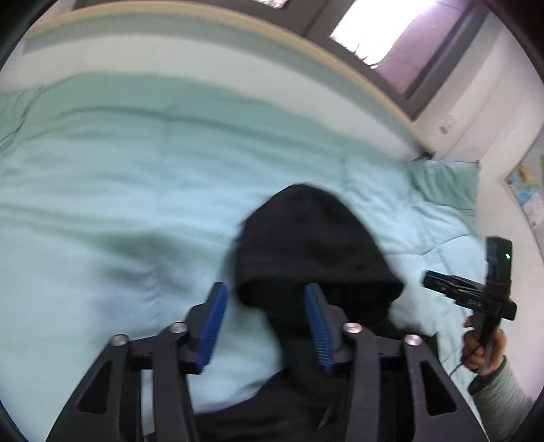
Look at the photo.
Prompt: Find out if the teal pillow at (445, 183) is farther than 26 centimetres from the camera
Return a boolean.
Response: True

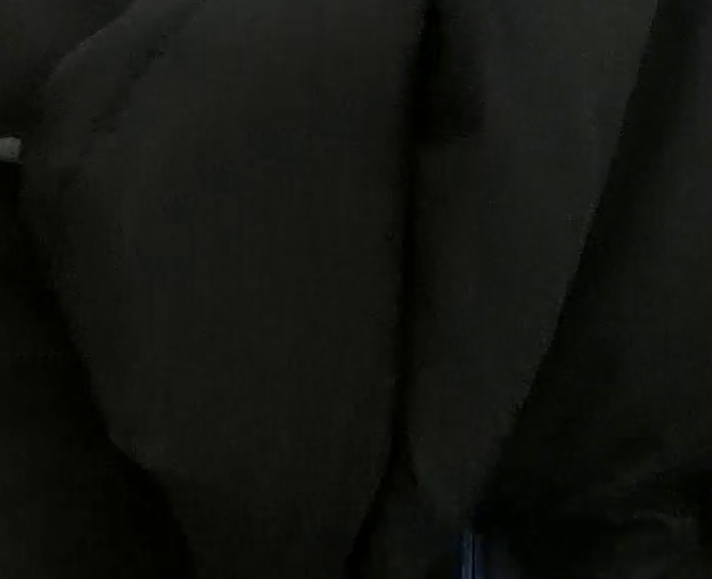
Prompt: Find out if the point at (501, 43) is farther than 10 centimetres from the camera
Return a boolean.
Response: False

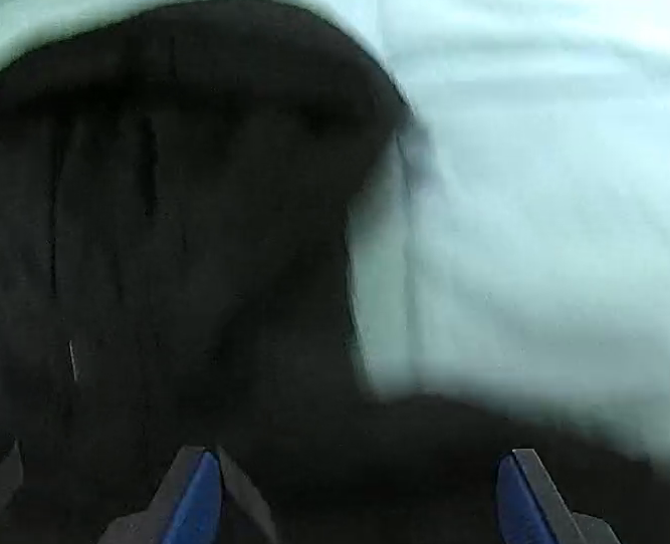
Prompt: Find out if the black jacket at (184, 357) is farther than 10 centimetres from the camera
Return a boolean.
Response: True

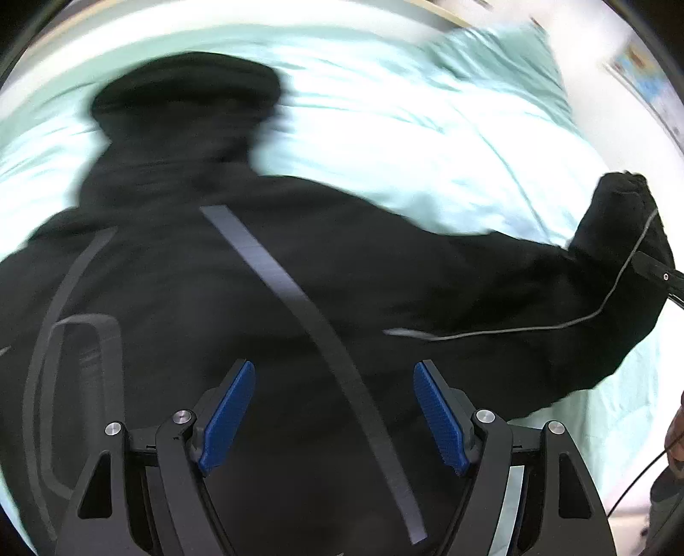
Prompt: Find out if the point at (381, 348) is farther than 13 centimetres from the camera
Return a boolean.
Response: True

